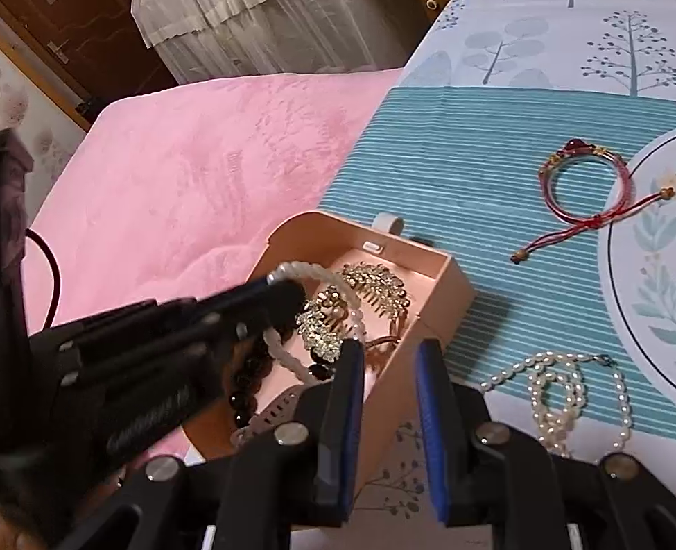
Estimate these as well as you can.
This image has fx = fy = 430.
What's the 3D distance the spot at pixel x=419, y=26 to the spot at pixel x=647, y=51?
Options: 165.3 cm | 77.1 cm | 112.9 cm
112.9 cm
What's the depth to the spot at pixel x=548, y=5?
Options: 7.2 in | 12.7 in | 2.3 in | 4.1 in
12.7 in
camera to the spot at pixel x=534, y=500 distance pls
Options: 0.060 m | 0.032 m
0.060 m
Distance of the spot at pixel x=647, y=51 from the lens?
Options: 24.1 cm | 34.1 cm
24.1 cm
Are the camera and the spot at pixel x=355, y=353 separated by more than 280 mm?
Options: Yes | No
No
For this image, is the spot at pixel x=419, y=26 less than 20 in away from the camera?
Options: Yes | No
No
